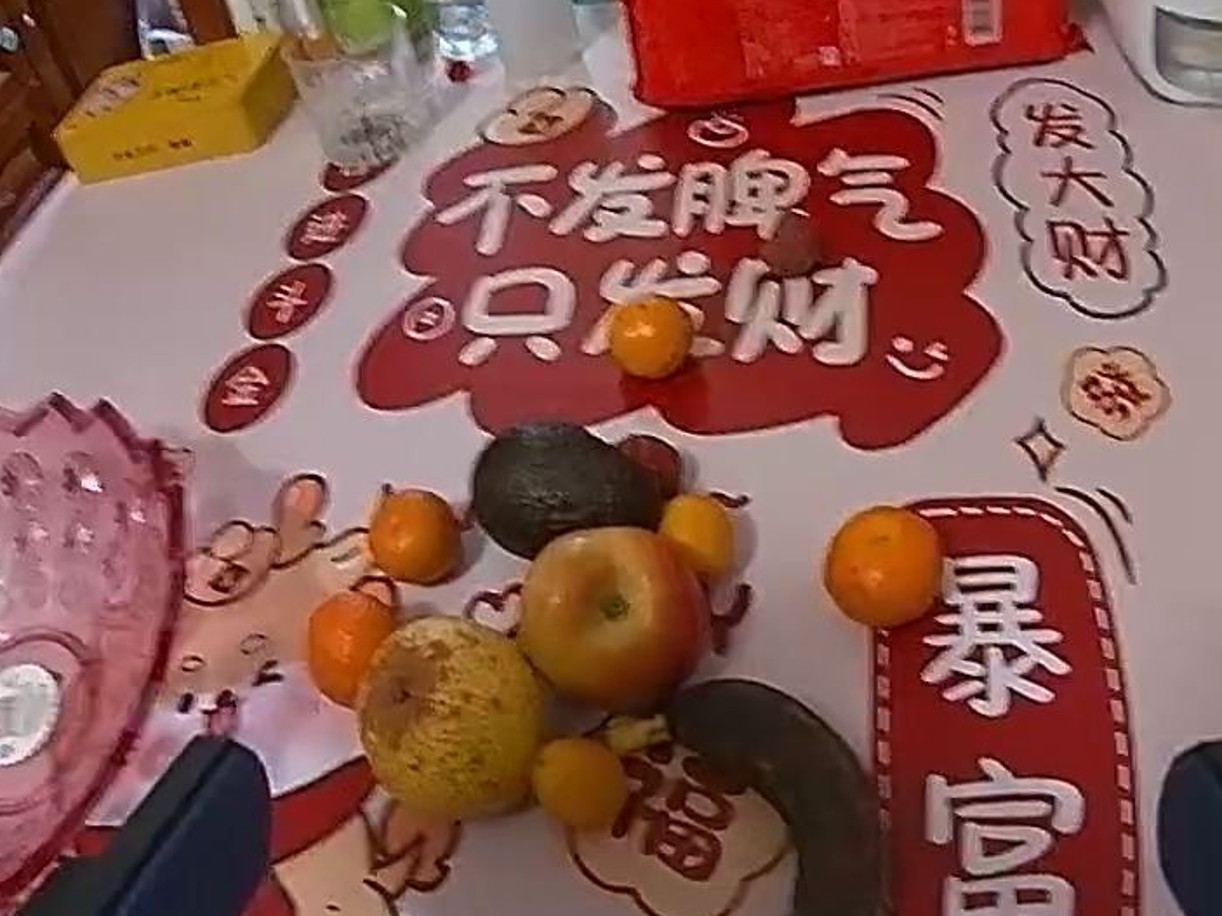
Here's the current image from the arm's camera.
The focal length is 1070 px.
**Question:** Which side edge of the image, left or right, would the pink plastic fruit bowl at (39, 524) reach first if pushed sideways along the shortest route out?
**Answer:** left

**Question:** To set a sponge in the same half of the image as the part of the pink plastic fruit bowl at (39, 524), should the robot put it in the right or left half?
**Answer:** left

